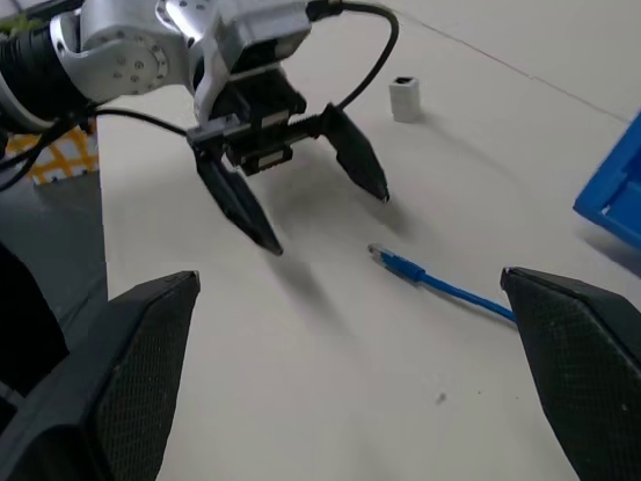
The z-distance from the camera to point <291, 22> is 23 centimeters.
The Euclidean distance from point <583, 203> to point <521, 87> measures 19 centimeters.
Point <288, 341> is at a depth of 27 centimeters.
